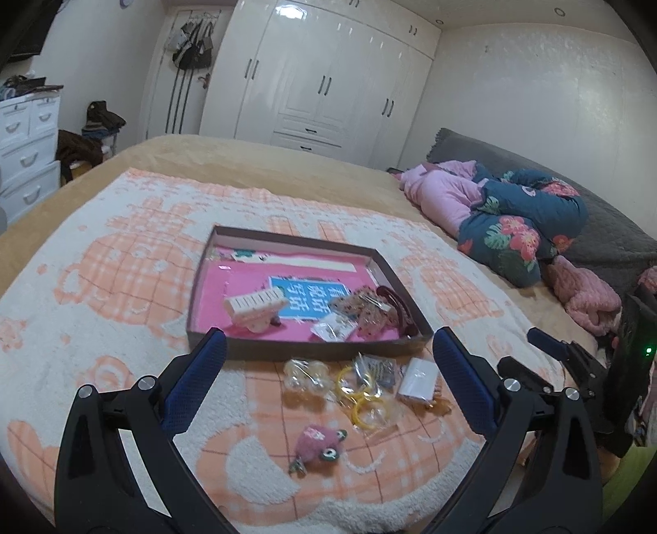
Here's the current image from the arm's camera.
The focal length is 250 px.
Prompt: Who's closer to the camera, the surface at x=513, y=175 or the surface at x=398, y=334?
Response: the surface at x=398, y=334

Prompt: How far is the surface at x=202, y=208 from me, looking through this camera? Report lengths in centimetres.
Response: about 49.9 cm

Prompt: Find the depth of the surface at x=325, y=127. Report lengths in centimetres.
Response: about 253.0 cm

